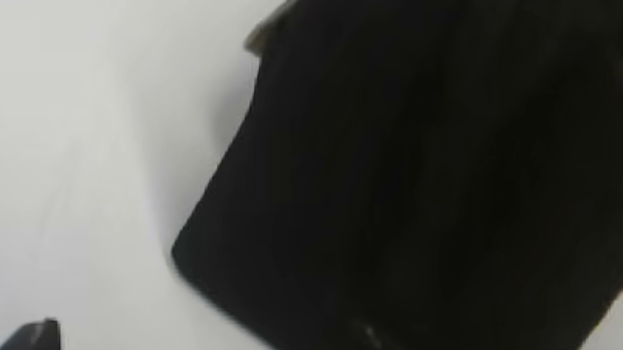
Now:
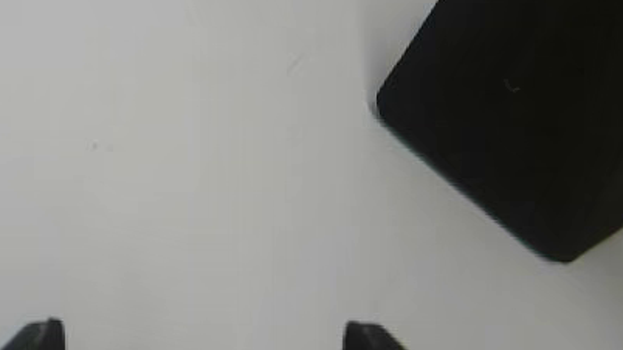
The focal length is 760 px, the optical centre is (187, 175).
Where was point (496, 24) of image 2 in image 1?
[320, 196]
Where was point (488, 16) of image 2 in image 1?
[307, 186]
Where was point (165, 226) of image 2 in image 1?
out of view
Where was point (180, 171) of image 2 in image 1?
out of view
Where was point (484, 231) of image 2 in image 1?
out of view
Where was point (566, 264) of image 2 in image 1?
out of view
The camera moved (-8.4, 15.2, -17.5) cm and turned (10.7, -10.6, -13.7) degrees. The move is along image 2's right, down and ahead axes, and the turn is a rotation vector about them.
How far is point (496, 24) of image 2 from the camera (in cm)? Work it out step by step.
Match in image 1: (320, 196)
Lens distortion: small
Without the rotation = (320, 196) rotated by (-10.7, 10.6, 13.7) degrees = (449, 396)
Shift in y = 396 − 24 = 372 px
Pixels from centre = 396 − 175 = 221 px
Depth = (focal length × move down − pixels from centre × move ahead) ÷ shift = (760 × 15.2 − 221 × (-17.5)) ÷ 372 = (11552 − (-3867.5)) ÷ 372 = 15419.5 ÷ 372 = 41.5 cm
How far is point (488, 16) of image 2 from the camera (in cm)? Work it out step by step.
Match in image 1: (307, 186)
Lens distortion: small
Without the rotation = (307, 186) rotated by (-10.7, 10.6, 13.7) degrees = (437, 381)
Shift in y = 381 − 16 = 365 px
Pixels from centre = 381 − 175 = 206 px
Depth = (focal length × move down − pixels from centre × move ahead) ÷ shift = (760 × 15.2 − 206 × (-17.5)) ÷ 365 = (11552 − (-3605)) ÷ 365 = 15157 ÷ 365 = 41.5 cm
